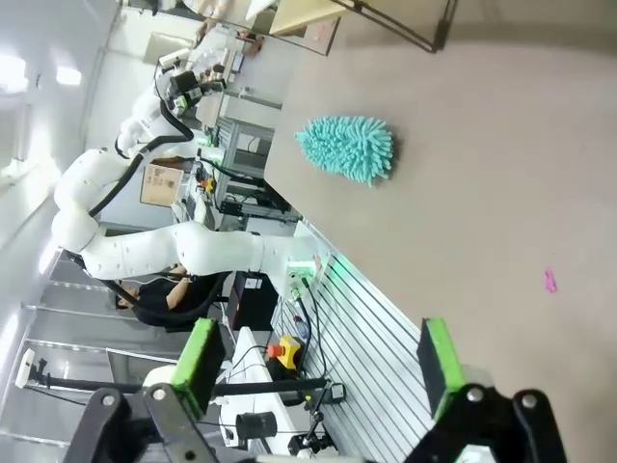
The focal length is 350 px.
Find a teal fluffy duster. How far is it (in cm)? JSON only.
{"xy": [350, 147], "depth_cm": 58.9}
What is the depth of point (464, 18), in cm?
42.1
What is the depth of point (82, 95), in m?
3.362
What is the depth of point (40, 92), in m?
2.899
